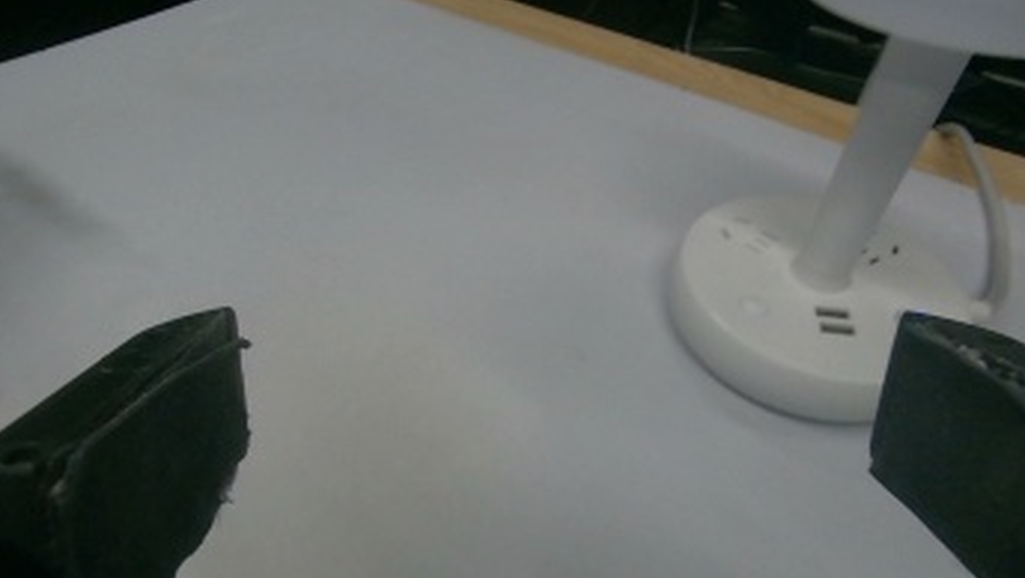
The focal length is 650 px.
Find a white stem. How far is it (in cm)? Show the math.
Pixel: (916, 75)
Edge pixels: (846, 148), (902, 178)
Span in the image = √((902 - 846)² + (178 - 148)²) = 64 px
Real span ≈ 2.1 cm
Depth = focal length × real span / span in the image = 650 × 2.1 / 64 = 21.3 cm
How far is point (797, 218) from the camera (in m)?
0.297
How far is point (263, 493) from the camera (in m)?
0.230
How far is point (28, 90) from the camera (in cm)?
43.2
